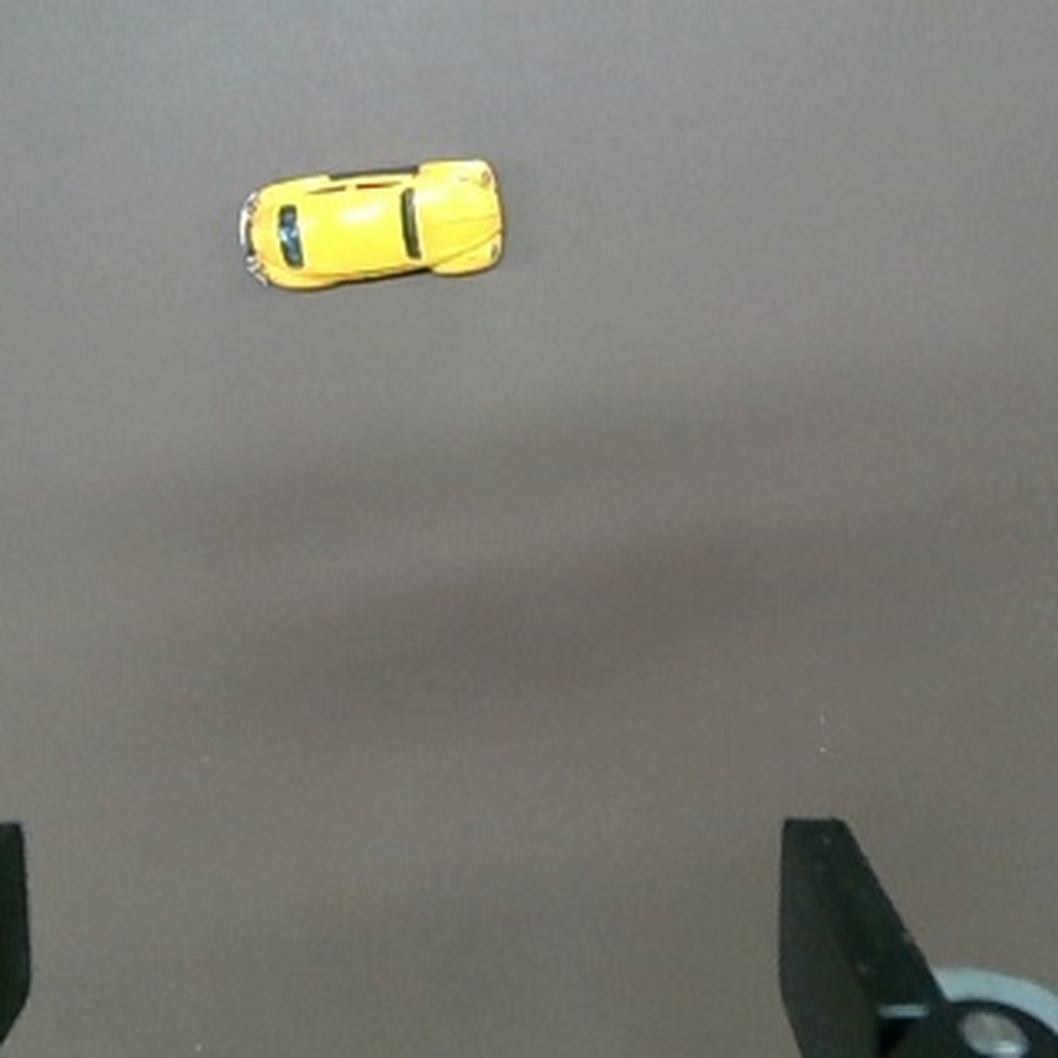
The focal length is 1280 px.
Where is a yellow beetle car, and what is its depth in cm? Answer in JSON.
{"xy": [327, 229], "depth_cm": 52.9}
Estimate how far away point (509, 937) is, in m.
0.61
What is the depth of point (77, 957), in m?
0.61
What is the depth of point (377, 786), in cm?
60.1
